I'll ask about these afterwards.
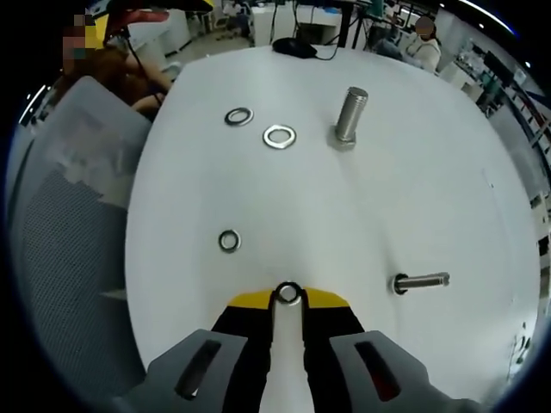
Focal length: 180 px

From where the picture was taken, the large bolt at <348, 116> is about 144 millimetres away.
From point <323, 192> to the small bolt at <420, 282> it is 111 millimetres.
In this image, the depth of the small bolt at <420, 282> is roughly 92 millimetres.
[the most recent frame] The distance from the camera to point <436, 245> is 138 millimetres.
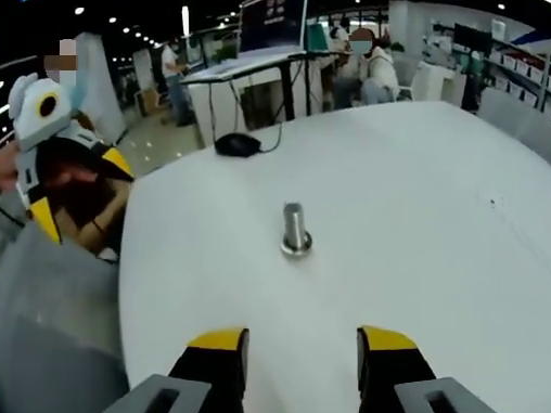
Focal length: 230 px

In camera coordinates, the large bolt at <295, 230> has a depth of 232 millimetres.
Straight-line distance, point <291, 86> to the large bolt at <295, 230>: 704 millimetres.
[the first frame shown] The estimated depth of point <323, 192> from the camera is 160 millimetres.
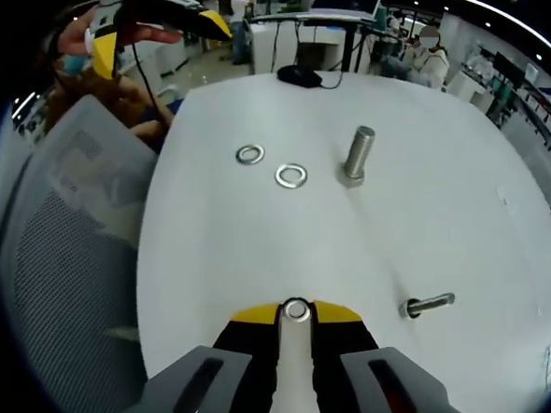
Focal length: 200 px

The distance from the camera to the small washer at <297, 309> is 129 millimetres.
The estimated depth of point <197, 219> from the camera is 197 millimetres.
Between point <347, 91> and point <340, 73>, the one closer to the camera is point <347, 91>.
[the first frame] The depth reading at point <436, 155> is 186 millimetres.
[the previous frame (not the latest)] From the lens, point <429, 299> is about 186 millimetres away.
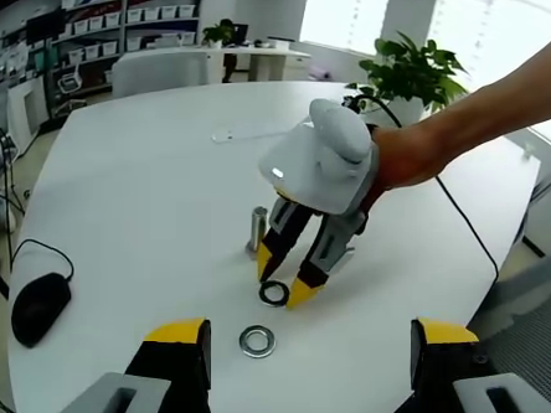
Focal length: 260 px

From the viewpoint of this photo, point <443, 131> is 195 millimetres away.
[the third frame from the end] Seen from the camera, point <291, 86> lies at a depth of 759 millimetres.
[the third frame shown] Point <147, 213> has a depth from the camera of 207 millimetres.
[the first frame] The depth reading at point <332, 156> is 176 millimetres.
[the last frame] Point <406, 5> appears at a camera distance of 2089 millimetres.
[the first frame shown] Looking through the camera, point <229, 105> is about 213 millimetres away.
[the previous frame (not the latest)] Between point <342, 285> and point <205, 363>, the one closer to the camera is point <205, 363>.
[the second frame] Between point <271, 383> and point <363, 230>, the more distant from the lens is point <363, 230>.
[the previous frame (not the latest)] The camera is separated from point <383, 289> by 145 millimetres.
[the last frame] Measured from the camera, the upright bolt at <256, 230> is 305 millimetres away.
